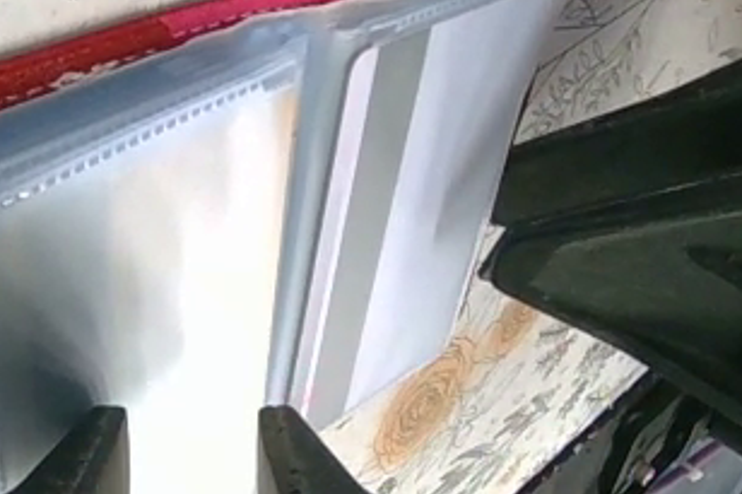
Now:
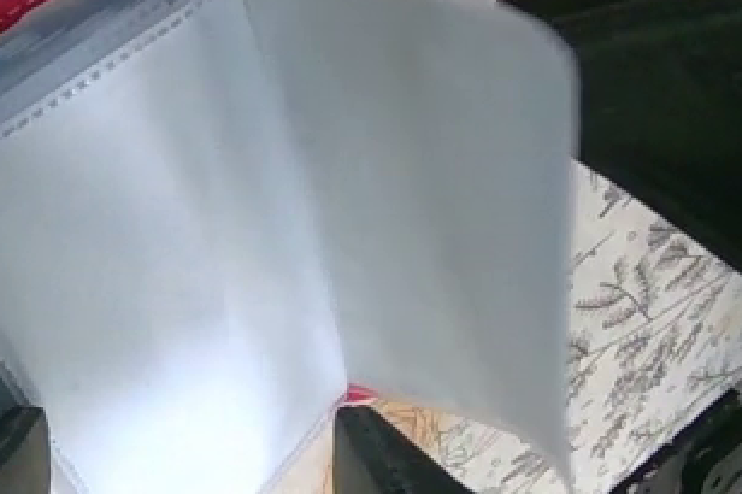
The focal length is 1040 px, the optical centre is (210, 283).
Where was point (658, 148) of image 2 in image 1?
moved
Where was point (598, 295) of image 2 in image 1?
hidden
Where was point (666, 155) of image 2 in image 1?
moved
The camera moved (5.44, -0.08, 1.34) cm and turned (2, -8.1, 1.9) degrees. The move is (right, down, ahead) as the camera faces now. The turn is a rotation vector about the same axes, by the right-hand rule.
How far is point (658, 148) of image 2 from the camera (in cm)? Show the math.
In image 1: it moved, so can't triangulate
Estimated depth ≈ 17.5 cm
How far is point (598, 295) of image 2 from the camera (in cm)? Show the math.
In image 1: hidden, so can't triangulate
Estimated depth ≈ 28.6 cm
